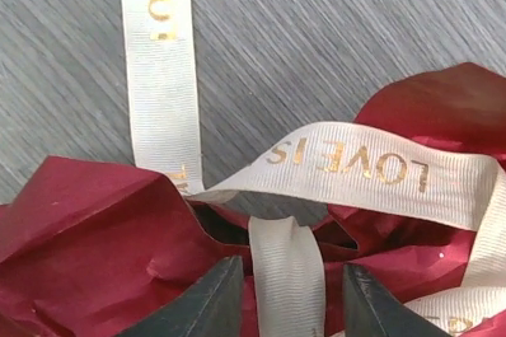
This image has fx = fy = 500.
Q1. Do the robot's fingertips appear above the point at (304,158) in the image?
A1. no

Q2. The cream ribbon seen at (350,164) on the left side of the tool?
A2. no

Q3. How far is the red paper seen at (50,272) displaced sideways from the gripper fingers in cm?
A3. left: 7.4 cm

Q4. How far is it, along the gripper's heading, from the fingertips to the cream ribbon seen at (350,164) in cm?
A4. 2.6 cm

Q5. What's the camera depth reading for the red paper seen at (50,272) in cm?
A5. 15.2 cm

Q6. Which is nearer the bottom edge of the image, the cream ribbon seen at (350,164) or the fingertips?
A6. the fingertips

